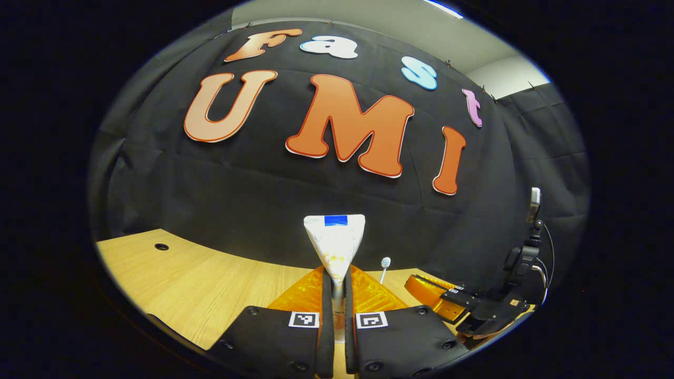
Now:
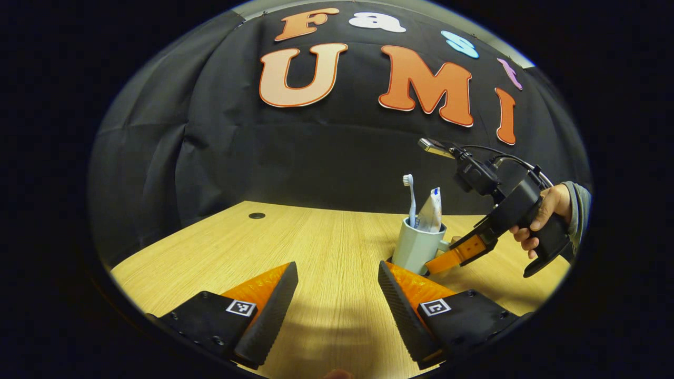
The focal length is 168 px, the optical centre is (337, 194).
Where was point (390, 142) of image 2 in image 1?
[291, 192]
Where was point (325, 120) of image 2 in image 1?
[228, 161]
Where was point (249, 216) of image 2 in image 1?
[155, 245]
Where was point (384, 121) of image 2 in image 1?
[290, 168]
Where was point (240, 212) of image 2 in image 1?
[149, 239]
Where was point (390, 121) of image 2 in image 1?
[296, 168]
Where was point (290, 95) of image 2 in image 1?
[205, 128]
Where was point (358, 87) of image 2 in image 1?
[268, 126]
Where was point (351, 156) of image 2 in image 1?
[247, 202]
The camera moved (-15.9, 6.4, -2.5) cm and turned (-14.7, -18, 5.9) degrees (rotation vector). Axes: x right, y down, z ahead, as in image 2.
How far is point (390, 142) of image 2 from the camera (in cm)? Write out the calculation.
In image 1: (291, 192)
Lens distortion: too large to triangulate
Depth ≈ 49.5 cm
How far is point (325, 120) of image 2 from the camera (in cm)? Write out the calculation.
In image 1: (228, 161)
Lens distortion: too large to triangulate
Depth ≈ 47.6 cm
